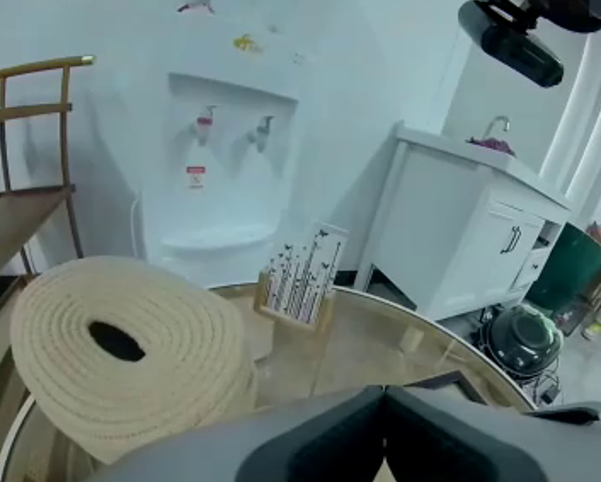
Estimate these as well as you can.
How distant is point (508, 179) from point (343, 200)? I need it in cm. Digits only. 62.0
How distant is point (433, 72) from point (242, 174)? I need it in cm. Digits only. 90.8
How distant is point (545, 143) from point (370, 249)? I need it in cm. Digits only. 177.3
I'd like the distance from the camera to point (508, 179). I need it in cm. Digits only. 59.4
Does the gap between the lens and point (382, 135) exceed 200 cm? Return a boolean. false
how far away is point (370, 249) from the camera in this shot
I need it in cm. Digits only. 111.4
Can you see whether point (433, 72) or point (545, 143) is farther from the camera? point (545, 143)
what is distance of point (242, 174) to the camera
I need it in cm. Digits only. 52.7
